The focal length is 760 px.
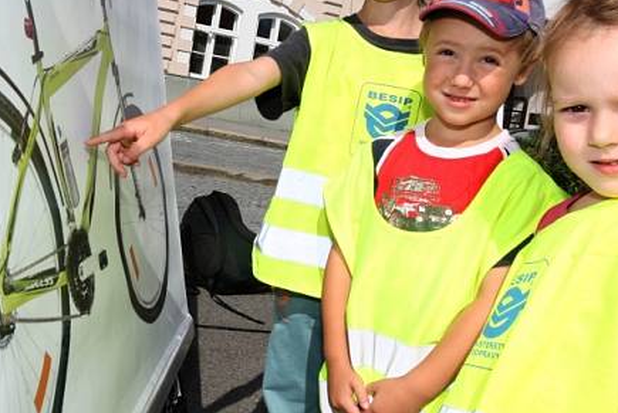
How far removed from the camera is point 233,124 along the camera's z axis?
47.4 feet

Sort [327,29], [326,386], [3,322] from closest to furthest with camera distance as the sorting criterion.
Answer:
[3,322], [326,386], [327,29]

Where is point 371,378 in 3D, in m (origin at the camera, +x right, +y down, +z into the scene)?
(0.11, 0.30, 1.37)

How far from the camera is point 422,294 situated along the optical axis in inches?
52.0

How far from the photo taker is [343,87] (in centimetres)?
169

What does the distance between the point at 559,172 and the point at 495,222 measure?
12.2 feet

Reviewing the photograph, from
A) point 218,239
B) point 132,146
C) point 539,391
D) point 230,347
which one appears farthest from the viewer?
point 230,347

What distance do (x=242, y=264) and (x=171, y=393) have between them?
0.84m

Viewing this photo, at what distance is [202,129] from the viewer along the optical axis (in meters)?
12.1

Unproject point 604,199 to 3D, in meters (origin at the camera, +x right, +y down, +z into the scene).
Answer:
(0.40, -0.01, 1.09)

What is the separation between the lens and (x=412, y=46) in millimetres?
1695

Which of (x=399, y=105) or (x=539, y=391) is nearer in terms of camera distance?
(x=539, y=391)

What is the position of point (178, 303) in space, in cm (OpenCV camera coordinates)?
(-31, 23, 181)

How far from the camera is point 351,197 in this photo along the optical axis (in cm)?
147

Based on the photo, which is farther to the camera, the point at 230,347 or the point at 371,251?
the point at 230,347

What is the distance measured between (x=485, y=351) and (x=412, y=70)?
0.76 metres

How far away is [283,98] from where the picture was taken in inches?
67.5

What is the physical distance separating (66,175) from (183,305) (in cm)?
91

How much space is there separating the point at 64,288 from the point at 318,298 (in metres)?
0.77

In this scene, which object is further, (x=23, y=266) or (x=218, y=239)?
(x=218, y=239)

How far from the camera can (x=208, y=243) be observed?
2.48 metres

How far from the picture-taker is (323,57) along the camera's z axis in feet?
5.59

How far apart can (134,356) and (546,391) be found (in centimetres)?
70
